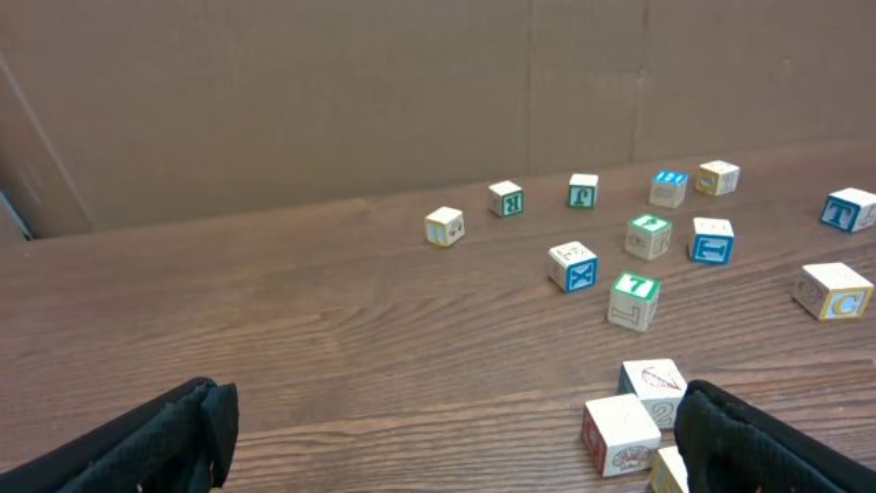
how much left or right till im lined up with the yellow-faced cube at (445, 225)
Report lengths in cm. Return JSON. Use signs: + is right.
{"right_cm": 0.6}

can u tell if the block at (831, 289) is left or right of gripper
Return JSON.
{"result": "right"}

What's the range from the camera to the block at (831, 289), in cm? Return JSON.
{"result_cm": 31.5}

